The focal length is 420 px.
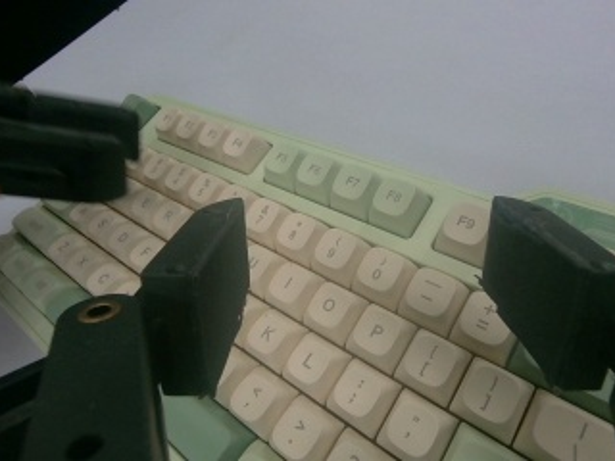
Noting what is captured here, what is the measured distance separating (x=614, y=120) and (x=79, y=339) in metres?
0.226

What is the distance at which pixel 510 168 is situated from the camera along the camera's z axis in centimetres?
19.0

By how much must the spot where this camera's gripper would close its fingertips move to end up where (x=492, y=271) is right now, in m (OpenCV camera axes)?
(0.026, 0.003, -0.019)

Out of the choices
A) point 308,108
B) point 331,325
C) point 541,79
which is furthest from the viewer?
point 308,108

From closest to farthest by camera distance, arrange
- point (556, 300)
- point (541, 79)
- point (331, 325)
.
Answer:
point (556, 300)
point (331, 325)
point (541, 79)

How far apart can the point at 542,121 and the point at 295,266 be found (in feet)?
0.475

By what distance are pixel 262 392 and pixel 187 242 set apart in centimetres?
7.5

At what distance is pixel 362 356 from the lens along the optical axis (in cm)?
13.3

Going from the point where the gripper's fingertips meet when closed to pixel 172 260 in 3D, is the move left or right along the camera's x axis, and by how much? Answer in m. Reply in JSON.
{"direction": "left", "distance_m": 0.040}

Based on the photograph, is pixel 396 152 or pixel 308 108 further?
pixel 308 108

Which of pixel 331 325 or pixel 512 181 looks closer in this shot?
pixel 331 325

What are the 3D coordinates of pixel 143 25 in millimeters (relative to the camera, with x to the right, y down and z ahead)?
(-158, -199, 415)

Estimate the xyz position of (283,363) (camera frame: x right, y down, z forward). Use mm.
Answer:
(-8, 44, 139)

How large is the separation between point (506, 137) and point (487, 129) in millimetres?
11

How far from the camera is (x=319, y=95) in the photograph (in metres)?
0.267

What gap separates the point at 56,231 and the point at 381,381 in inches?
7.11

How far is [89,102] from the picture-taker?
0.177 meters

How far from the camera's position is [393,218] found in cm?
15.0

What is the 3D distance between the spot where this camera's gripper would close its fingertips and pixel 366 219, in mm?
51

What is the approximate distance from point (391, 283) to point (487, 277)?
45 millimetres

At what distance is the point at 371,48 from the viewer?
0.278 m

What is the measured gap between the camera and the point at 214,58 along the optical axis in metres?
0.335

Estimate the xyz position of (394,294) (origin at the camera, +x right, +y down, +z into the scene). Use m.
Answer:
(0.029, 0.021, 0.136)

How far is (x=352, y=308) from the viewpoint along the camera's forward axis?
140 millimetres

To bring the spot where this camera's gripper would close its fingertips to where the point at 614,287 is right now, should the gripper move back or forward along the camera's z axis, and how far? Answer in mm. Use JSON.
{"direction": "back", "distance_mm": 47}

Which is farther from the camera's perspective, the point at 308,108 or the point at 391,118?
the point at 308,108

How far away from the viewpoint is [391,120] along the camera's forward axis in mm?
233
